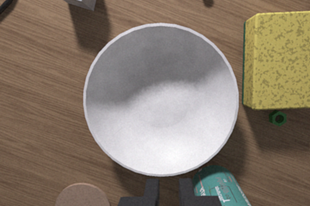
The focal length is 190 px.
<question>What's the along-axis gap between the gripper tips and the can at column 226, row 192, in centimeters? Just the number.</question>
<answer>8.8</answer>
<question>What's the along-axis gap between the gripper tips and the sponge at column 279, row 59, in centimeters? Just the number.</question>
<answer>11.9</answer>
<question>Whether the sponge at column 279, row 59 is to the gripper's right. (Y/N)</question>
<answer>Y</answer>
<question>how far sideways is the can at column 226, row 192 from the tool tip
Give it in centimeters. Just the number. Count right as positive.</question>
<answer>6.7</answer>
